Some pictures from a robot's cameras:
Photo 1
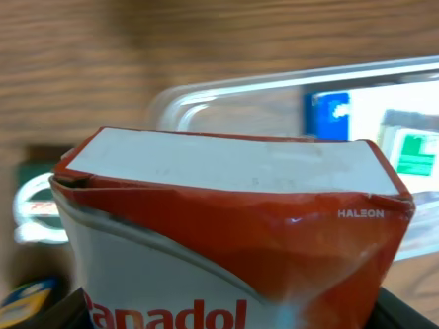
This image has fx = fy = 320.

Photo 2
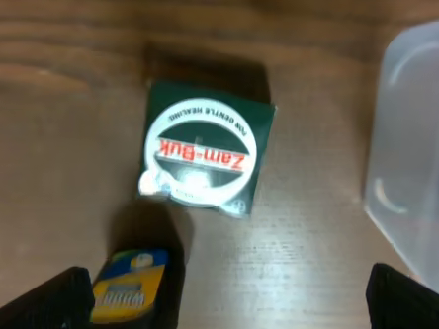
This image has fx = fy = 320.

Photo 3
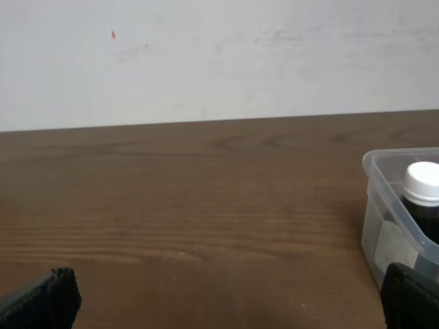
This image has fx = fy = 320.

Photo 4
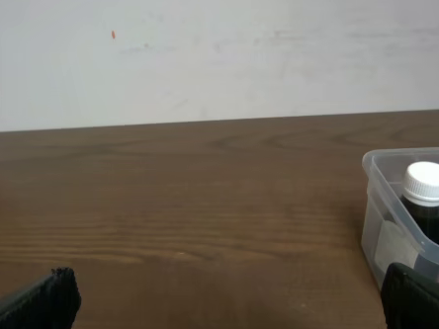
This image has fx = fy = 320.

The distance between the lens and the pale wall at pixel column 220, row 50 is 55.7 cm.
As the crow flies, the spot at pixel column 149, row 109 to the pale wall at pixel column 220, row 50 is 17.4 cm.
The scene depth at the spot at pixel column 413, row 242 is 19.6 cm.
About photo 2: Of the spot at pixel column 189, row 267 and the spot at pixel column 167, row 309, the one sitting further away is the spot at pixel column 189, row 267.
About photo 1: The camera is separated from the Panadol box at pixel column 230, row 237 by 5.9 cm.
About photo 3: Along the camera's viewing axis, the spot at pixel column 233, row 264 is 31.6 cm out.
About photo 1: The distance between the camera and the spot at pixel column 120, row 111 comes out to 26.5 cm.
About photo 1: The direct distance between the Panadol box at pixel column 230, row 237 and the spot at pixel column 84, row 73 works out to 23.9 cm.
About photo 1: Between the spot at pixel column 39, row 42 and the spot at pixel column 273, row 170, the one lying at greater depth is the spot at pixel column 39, row 42.
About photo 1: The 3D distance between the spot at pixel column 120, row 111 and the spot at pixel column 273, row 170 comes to 22.2 cm.
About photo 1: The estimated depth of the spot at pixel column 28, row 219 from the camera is 24.4 cm.
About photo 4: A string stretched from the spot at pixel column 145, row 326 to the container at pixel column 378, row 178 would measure 22.7 cm.
